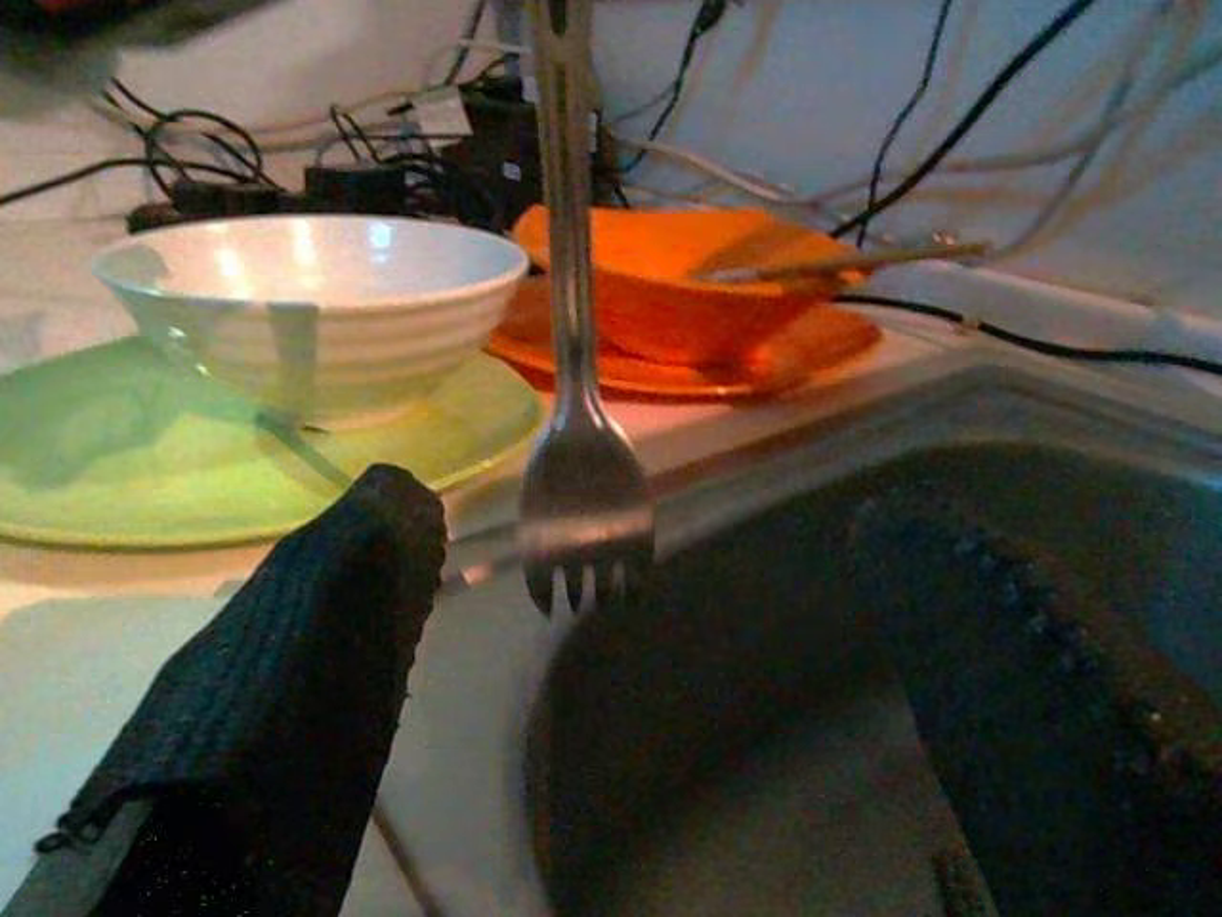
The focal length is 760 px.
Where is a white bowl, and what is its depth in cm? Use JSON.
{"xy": [333, 319], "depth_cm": 24.1}
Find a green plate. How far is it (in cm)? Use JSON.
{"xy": [128, 449], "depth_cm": 29.1}
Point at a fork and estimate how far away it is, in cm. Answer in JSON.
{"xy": [587, 507], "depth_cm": 14.1}
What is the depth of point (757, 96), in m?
0.583
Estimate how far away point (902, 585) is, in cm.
9.0
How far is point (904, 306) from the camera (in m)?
0.500
